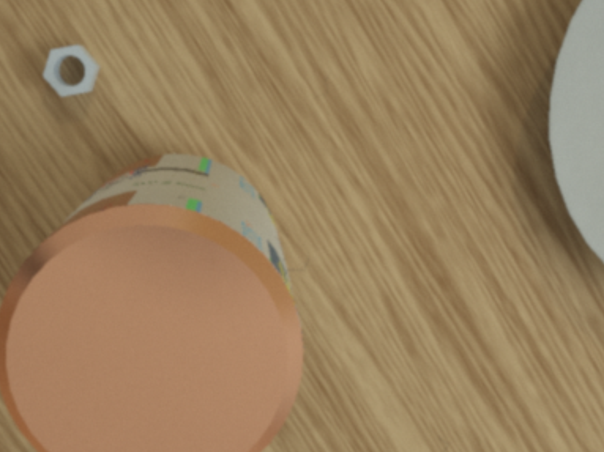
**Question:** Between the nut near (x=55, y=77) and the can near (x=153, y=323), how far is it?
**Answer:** 12.3 centimetres.

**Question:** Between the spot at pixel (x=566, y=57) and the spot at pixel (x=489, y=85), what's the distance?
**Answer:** 3.0 centimetres.

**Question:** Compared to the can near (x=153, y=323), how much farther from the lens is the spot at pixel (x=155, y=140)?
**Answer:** 10.0 centimetres.

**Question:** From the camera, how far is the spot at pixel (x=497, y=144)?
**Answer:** 29.8 centimetres.

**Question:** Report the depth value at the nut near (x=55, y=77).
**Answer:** 27.3 centimetres.

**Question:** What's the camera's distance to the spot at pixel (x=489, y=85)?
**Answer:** 29.4 centimetres.

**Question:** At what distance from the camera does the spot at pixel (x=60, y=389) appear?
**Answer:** 18.9 centimetres.

